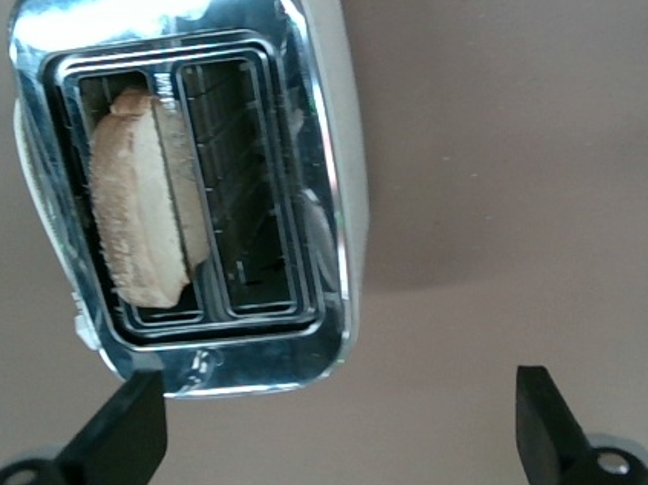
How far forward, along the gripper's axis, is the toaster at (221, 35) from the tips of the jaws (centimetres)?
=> 12.3
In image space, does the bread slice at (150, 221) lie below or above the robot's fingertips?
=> Above.
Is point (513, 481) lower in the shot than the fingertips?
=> Yes.
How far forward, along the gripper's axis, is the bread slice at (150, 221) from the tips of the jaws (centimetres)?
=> 10.7
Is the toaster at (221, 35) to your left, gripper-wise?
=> Yes.
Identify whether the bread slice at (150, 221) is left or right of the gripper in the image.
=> left
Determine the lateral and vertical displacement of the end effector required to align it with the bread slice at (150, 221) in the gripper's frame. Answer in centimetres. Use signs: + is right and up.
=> -9.5, 2.4
